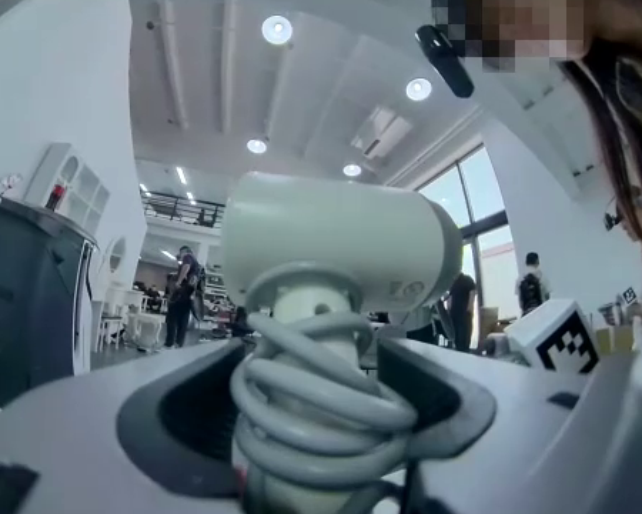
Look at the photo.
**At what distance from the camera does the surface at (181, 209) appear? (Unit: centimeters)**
around 543.5 centimeters

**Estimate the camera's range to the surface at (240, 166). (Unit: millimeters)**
around 6159 millimeters

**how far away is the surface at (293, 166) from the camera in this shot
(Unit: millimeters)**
around 6732 millimeters

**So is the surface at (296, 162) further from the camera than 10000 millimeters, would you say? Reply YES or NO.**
NO

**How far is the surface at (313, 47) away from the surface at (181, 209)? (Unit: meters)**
around 5.362 meters

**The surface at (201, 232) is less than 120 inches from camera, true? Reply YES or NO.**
NO

